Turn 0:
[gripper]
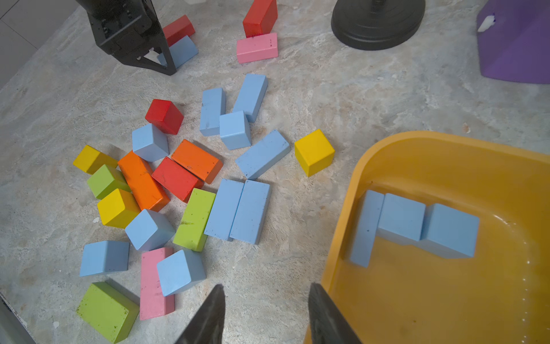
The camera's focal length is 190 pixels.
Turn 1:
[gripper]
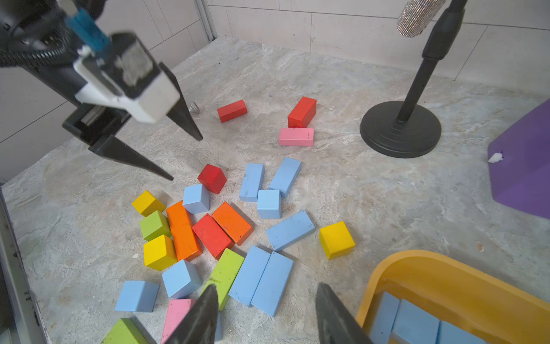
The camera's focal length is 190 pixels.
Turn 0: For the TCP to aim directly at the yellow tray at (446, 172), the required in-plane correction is 0.15 m right and 0.02 m up.
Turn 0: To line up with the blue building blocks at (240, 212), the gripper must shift left.
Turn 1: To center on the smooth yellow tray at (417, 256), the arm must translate right.
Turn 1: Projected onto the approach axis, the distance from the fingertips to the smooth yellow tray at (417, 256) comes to 0.06 m.
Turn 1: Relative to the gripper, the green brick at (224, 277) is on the left.
